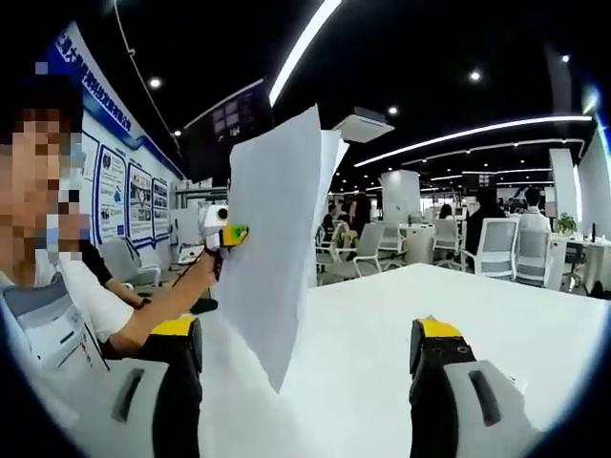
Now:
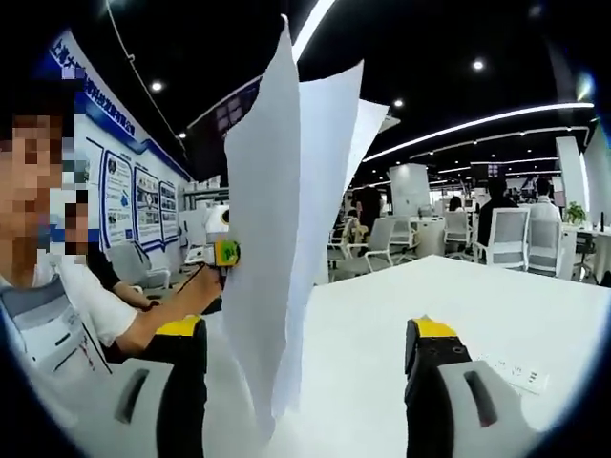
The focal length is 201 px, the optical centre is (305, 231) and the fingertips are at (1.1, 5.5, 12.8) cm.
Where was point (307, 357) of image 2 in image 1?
[301, 355]
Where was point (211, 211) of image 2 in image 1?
[205, 209]
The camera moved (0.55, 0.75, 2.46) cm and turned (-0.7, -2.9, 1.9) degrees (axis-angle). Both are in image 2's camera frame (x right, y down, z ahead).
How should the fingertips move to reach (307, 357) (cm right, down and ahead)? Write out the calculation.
Match in image 1: (301, 355)
Lens distortion: too large to triangulate
Depth ≈ 32.4 cm
Right of the camera ≈ 0.4 cm
Down from the camera ≈ 23.5 cm
From the fingertips = (right, down, depth) - fingertips = (0.4, 23.5, 32.4) - (1.1, 5.5, 12.8) = (-0.7, 18.0, 19.6) cm
Would the fingertips close on that exact spot? no
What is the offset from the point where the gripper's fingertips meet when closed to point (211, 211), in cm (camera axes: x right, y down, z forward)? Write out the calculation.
Match in image 1: (205, 209)
Lens distortion: small
Corrected for the turn = (205, 209) rotated by (0.7, 2.9, -1.9) degrees = (217, 210)
Shift in x = 217 - 211 = 6 px, too small to triangulate
Depth ≈ 29.4 cm
Right of the camera ≈ -15.0 cm
Down from the camera ≈ -3.3 cm
From the fingertips = (right, down, depth) - fingertips = (-15.0, -3.3, 29.4) - (1.1, 5.5, 12.8) = (-16.1, -8.8, 16.6) cm
Would the fingertips close on that exact spot? no
